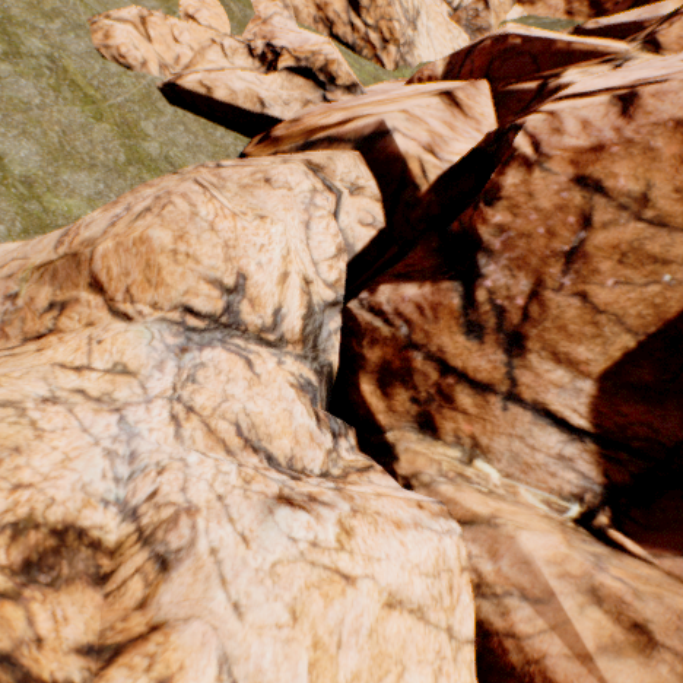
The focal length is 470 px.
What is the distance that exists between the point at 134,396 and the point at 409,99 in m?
9.92

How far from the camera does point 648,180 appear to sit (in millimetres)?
6259

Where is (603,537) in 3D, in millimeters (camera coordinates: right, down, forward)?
(2747, 2094, 5307)

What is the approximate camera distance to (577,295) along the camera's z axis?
6.32 meters

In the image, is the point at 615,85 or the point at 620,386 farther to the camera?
the point at 615,85

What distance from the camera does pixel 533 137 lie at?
6881 millimetres

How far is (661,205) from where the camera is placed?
244 inches

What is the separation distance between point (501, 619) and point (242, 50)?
15288 millimetres

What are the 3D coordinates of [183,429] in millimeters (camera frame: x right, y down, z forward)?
(-1698, 936, 4788)

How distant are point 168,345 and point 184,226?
1.66m

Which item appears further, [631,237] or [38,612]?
[631,237]

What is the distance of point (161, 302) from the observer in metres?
6.03

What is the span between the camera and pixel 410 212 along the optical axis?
9.06 meters

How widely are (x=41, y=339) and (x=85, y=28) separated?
10232mm

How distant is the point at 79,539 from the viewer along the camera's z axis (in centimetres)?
352

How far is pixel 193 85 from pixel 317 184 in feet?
18.8

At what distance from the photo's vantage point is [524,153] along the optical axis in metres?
6.85

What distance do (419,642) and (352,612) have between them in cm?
76

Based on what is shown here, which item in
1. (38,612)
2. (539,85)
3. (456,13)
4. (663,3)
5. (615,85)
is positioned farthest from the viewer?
(456,13)

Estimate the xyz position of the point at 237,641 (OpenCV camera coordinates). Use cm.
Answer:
(-78, 220, 335)

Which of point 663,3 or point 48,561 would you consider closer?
point 48,561

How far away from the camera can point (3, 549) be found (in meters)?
2.96

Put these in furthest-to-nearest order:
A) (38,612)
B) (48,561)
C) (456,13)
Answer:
(456,13), (48,561), (38,612)
